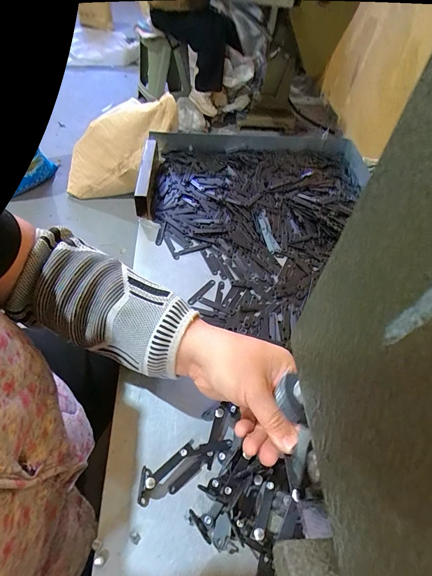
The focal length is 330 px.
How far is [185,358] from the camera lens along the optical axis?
11.52 inches

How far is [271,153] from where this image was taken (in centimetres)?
65.1

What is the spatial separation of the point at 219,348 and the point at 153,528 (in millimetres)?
163

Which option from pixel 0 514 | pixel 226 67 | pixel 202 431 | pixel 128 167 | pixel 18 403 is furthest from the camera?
pixel 226 67

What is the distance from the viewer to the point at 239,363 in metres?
0.271

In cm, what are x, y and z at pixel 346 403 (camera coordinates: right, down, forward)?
(3.4, 3.1, 8.8)

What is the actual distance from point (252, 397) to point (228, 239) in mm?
290

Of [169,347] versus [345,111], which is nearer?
[169,347]

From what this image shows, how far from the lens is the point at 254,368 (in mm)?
270

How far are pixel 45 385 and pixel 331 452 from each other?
0.280 metres

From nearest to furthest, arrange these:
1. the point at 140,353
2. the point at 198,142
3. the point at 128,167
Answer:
the point at 140,353, the point at 198,142, the point at 128,167

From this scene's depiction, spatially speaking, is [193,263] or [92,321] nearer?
[92,321]

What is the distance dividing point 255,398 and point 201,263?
9.89 inches

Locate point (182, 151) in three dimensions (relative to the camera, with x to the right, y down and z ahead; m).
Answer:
(-0.065, -0.262, 0.635)

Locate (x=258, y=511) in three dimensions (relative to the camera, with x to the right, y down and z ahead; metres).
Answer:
(0.037, 0.195, 0.289)

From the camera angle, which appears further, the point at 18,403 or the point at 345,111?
the point at 345,111

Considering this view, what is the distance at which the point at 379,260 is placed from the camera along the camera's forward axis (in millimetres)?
72

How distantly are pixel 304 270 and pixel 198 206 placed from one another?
0.663 ft

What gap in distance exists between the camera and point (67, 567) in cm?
34.2

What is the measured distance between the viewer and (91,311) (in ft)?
1.027

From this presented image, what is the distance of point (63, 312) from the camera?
1.038ft

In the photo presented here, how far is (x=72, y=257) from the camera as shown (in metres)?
0.326

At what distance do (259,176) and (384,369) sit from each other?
570 mm
